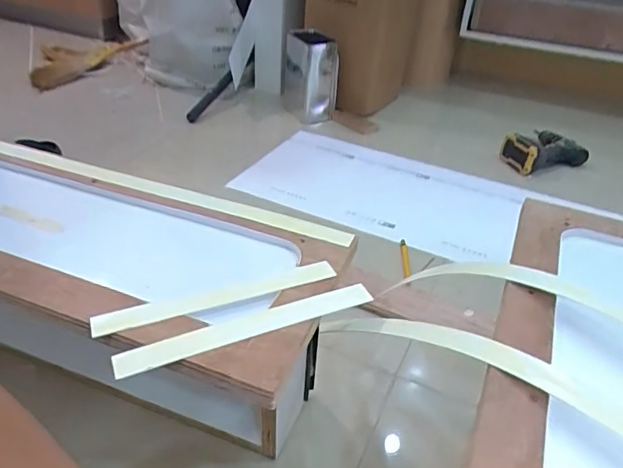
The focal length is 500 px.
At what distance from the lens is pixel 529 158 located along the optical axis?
1.247 metres

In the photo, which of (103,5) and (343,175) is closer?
(343,175)

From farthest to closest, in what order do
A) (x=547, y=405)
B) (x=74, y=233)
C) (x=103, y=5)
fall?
(x=103, y=5) > (x=74, y=233) > (x=547, y=405)

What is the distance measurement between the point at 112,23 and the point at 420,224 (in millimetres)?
1548

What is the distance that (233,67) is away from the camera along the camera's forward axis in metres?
1.632

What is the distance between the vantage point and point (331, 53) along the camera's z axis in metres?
1.359

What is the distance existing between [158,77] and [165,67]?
1.88 inches

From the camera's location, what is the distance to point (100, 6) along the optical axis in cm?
204.3

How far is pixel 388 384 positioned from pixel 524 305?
1.114ft

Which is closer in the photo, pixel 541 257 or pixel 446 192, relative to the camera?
pixel 541 257

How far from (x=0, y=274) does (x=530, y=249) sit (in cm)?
57.4

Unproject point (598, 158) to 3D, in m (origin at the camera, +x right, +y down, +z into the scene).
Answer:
(0.778, -0.205, 1.353)

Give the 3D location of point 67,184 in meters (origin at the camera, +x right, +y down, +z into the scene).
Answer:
(-0.329, -0.067, 0.671)

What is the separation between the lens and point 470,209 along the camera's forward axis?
4.218ft

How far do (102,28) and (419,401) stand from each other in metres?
2.006

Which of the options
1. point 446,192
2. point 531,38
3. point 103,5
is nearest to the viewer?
point 446,192

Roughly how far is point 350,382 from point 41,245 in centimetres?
49.9

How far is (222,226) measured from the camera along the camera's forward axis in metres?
0.599

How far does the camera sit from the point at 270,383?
1.349ft

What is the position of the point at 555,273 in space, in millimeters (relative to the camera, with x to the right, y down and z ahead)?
(256, 42, 521)

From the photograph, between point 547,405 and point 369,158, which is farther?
point 369,158

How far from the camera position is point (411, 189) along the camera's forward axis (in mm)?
1329

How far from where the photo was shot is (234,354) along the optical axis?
436 millimetres
